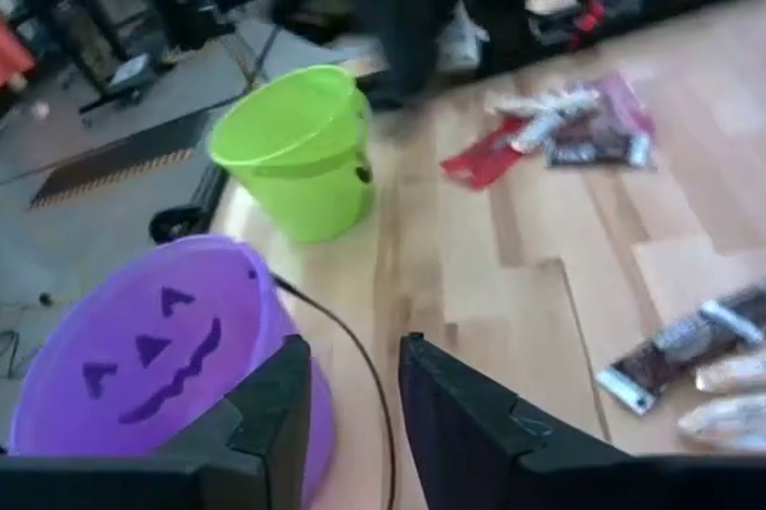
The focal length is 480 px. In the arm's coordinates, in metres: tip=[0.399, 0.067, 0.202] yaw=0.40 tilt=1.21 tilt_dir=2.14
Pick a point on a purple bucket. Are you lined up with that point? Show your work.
Purple bucket: pixel (183, 314)
Going straight down, the gripper lands: below the picture
Error right in the picture ≈ -0.174 m
Error up in the picture ≈ 0.180 m
Picture right, in the arm's axes = (cos(yaw), sin(yaw)) = (cos(0.40), sin(0.40)) = (0.921, 0.389)
Picture up, in the arm's axes = (-sin(yaw), cos(yaw)) = (-0.389, 0.921)
Move = error right × picture right + error up × picture up = -0.174 × (0.921, 0.389) + 0.180 × (-0.389, 0.921) = (-0.230, 0.098) m
Target = tip + move = (0.399, 0.067) + (-0.230, 0.098) = (0.169, 0.165) m
Length of the move = √((-0.230)² + 0.098²) = 0.250 m
Lined up (within 0.02 m)? 0.250 ≥ 0.02, so no
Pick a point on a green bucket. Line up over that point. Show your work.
Green bucket: pixel (326, 199)
Going straight down, the gripper lands: below the picture
Error right in the picture ≈ -0.063 m
Error up in the picture ≈ 0.298 m
Picture right, in the arm's axes = (cos(yaw), sin(yaw)) = (cos(0.40), sin(0.40)) = (0.921, 0.389)
Picture up, in the arm's axes = (-sin(yaw), cos(yaw)) = (-0.389, 0.921)
Move = error right × picture right + error up × picture up = -0.063 × (0.921, 0.389) + 0.298 × (-0.389, 0.921) = (-0.174, 0.250) m
Target = tip + move = (0.399, 0.067) + (-0.174, 0.250) = (0.225, 0.317) m
Length of the move = √((-0.174)² + 0.250²) = 0.305 m
Lined up to begin with (within 0.02 m)? 0.305 ≥ 0.02, so no
